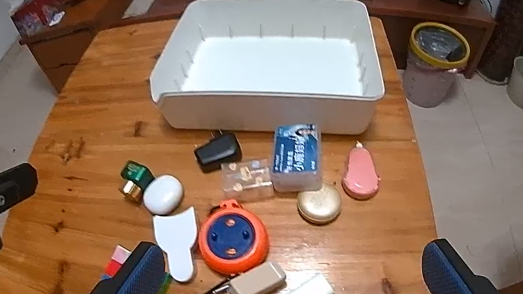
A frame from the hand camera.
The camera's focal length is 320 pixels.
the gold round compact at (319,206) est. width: 5.1 centimetres
